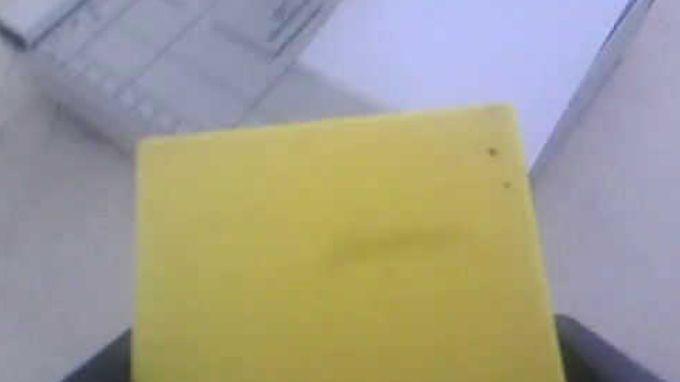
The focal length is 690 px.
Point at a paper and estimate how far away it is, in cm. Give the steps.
Pixel: (347, 363)
Edge pixels: (134, 352), (551, 313)
Size in pixels = sqrt((551 - 134)^2 + (352 - 313)^2) = 419 px
Real size: about 6.2 cm
Depth = focal length * real size / size in pixels = 690 * 6.2 / 419 = 10.2 cm
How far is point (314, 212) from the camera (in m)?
0.106
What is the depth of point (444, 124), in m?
0.110
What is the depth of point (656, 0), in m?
0.333
